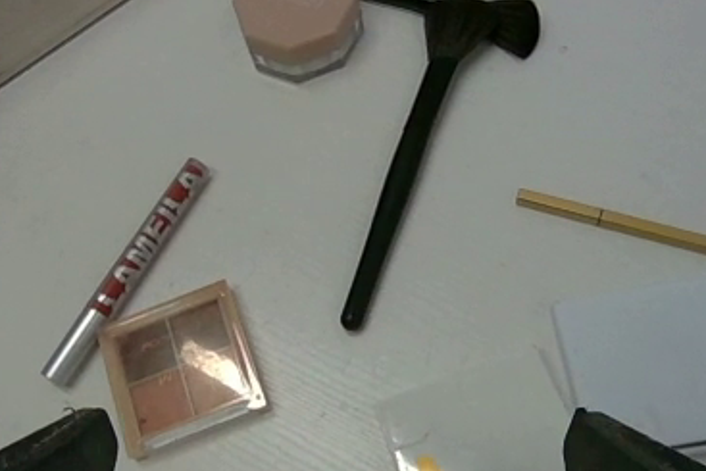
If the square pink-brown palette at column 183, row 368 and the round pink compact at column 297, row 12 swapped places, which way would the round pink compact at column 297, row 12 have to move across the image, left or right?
Left
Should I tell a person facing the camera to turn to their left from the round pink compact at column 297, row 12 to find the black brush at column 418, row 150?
Yes
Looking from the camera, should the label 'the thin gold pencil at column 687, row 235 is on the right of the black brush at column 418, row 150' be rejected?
No
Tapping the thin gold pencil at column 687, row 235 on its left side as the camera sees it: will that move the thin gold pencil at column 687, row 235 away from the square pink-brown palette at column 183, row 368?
Yes
